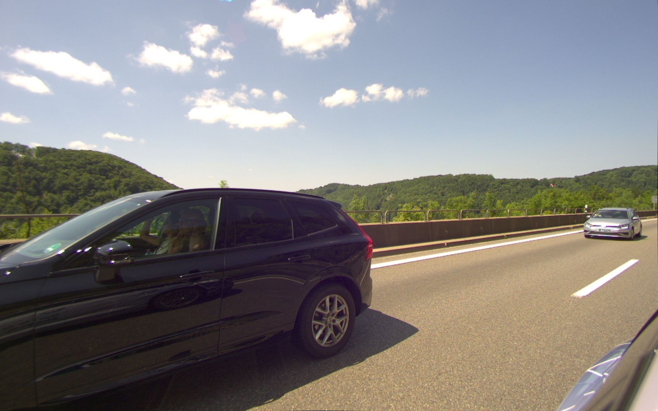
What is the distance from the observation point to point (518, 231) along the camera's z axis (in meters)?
16.3

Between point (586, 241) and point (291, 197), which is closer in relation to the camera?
point (291, 197)

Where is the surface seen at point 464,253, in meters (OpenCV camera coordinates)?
(4.22, 1.52, 10.27)

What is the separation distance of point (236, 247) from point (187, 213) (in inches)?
70.6

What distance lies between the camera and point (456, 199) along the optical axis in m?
34.2

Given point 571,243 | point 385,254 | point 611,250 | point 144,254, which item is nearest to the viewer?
point 144,254

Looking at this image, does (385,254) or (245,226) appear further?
(385,254)

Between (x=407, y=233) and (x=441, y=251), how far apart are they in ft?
4.46

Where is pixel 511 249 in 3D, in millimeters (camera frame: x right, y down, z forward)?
(6183, 1530, 11243)

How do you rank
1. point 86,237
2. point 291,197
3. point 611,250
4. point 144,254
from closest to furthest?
point 86,237
point 291,197
point 144,254
point 611,250

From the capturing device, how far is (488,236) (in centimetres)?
1413

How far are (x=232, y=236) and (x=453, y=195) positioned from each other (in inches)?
1347

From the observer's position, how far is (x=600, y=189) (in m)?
65.2

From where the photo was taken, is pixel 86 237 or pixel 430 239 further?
pixel 430 239

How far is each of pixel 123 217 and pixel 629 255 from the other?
12.9 meters

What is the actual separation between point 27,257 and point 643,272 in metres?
10.6

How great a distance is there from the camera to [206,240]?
319cm

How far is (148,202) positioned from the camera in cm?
312

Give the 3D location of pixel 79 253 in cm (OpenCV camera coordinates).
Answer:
(-176, 36, 244)

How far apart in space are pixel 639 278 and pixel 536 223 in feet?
44.9

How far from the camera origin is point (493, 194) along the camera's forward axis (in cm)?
2801

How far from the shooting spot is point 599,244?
42.9 ft

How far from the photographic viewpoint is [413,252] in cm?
1029
